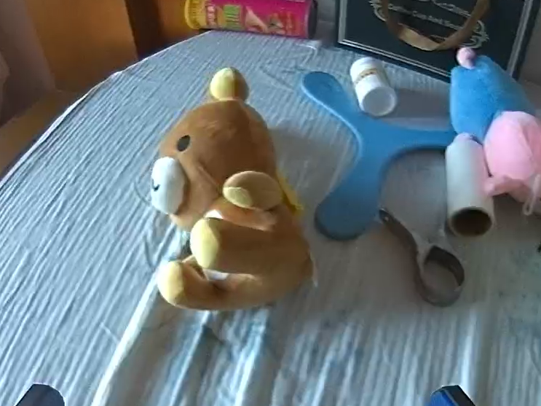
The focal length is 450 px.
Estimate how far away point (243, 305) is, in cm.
34.5
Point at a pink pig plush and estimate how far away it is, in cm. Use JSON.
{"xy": [524, 150], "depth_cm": 34.6}
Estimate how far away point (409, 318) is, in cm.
35.6
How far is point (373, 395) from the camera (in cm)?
32.0
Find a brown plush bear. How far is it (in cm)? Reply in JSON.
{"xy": [249, 210], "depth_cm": 30.7}
